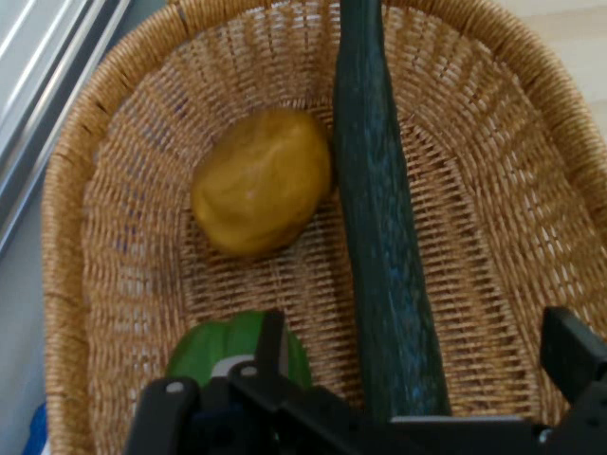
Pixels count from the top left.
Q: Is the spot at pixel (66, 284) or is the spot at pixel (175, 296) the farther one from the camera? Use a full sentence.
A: Looking at the spot at pixel (66, 284) and the spot at pixel (175, 296), the one further back is the spot at pixel (175, 296).
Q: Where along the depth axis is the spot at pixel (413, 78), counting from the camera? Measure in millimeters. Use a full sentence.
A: The camera is separated from the spot at pixel (413, 78) by 345 mm.
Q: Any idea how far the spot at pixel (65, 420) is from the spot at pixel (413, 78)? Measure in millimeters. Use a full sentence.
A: The direct distance between the spot at pixel (65, 420) and the spot at pixel (413, 78) works out to 259 mm.
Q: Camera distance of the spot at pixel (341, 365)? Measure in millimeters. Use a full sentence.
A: In this image, the depth of the spot at pixel (341, 365) is roughly 302 mm.
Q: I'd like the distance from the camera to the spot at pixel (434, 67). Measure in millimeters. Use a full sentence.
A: The distance from the camera to the spot at pixel (434, 67) is 335 mm.
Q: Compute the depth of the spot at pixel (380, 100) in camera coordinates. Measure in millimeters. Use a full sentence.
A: Relative to the camera, the spot at pixel (380, 100) sits at a depth of 279 mm.
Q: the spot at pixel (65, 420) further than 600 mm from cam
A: no
